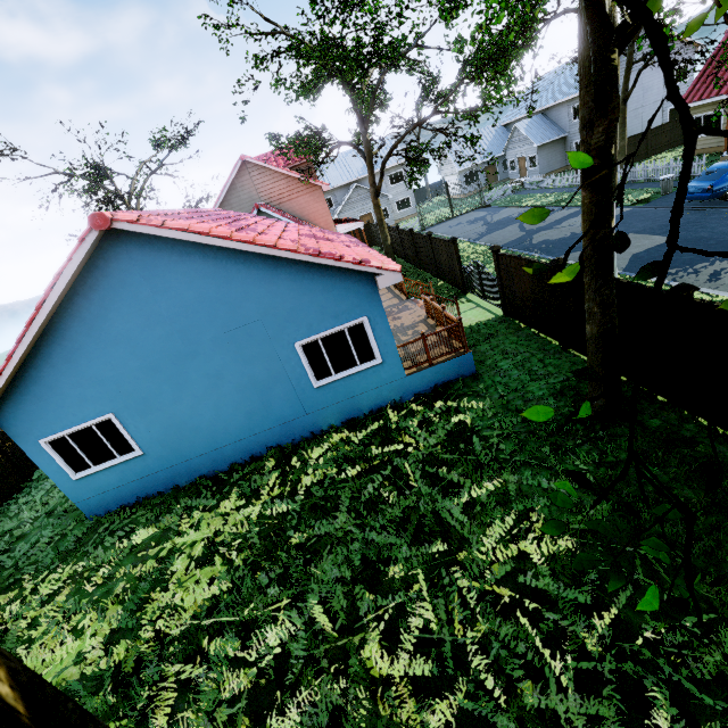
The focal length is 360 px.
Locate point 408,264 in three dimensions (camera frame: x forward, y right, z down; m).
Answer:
(25.05, 3.09, -6.85)

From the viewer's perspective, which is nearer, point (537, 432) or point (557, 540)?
point (557, 540)

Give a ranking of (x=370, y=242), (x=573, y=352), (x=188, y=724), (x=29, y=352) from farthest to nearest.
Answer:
1. (x=370, y=242)
2. (x=573, y=352)
3. (x=29, y=352)
4. (x=188, y=724)

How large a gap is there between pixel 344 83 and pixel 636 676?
2270cm

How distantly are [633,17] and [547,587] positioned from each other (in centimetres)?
735

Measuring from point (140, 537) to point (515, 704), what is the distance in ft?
28.7

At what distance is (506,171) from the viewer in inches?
1769

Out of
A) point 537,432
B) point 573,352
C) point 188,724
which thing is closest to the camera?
point 188,724

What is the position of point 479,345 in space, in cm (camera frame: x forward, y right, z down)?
(1213, 385, -63)

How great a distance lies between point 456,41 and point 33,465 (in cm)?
2056

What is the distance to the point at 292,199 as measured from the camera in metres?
24.2

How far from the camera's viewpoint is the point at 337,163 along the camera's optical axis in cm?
4428

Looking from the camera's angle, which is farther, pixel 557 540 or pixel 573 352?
pixel 573 352

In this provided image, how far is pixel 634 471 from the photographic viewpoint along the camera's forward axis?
643 cm

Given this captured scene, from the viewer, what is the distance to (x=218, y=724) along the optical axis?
523 centimetres

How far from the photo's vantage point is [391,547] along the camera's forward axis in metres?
6.99

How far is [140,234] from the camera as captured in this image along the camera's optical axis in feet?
25.9

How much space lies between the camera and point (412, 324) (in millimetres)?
13461

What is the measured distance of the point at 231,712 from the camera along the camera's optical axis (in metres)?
5.07

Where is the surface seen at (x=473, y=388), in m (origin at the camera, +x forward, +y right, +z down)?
(10.09, 3.04, 0.68)

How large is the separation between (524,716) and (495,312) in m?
12.0

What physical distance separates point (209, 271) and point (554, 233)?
65.3 feet
